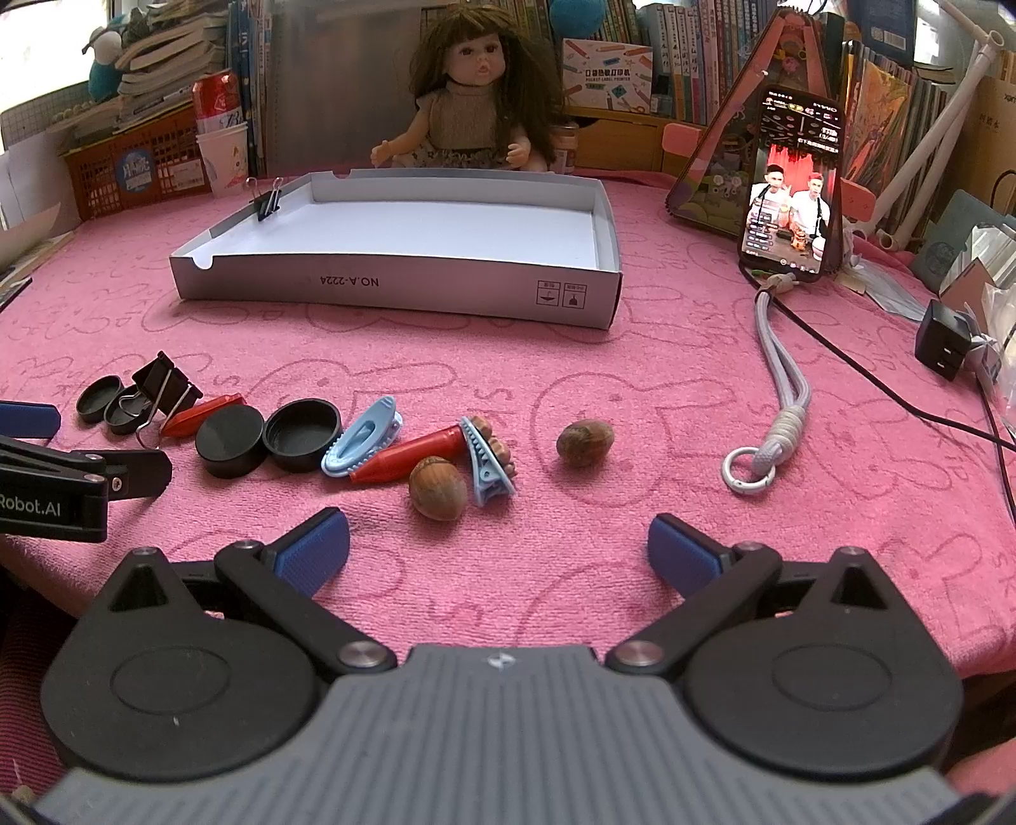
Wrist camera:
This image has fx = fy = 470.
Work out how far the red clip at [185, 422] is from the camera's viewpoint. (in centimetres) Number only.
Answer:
18.0
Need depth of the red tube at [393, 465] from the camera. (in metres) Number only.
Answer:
0.172
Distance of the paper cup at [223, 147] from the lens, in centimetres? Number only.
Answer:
48.5
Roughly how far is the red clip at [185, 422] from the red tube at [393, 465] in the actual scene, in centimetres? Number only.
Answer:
10.5
